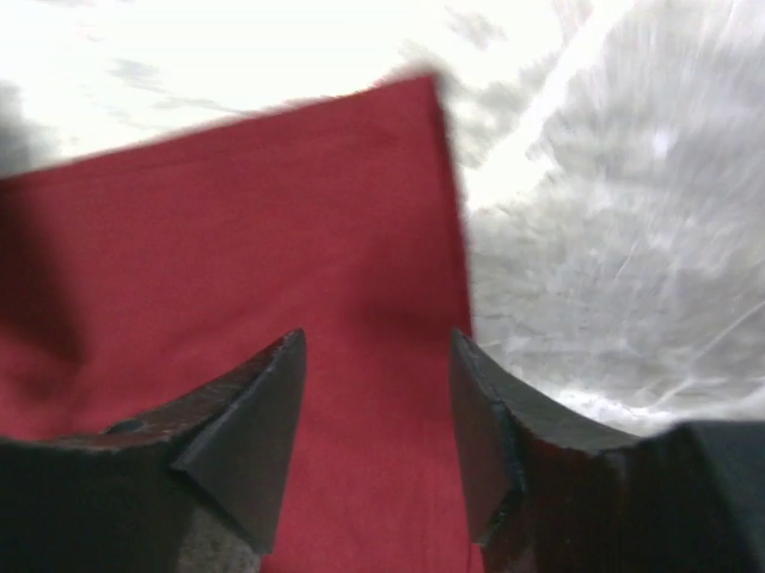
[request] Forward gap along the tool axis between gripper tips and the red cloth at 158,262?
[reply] 0.040 m
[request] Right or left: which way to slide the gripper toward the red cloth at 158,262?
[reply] left
